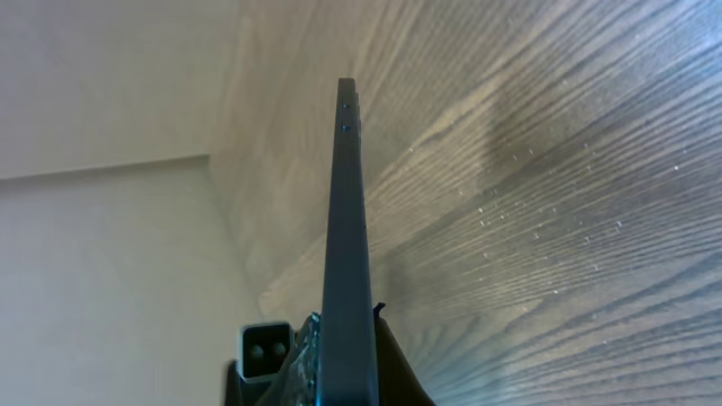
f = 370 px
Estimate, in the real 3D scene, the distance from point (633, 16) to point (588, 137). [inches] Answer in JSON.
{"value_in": 2.6}
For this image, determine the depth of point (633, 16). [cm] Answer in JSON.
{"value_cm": 19.2}
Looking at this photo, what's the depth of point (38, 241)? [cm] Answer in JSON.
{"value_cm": 75.2}
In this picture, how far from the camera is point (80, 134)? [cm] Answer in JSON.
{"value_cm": 67.9}
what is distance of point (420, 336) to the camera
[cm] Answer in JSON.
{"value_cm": 40.0}
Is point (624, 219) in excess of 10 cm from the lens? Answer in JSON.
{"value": true}
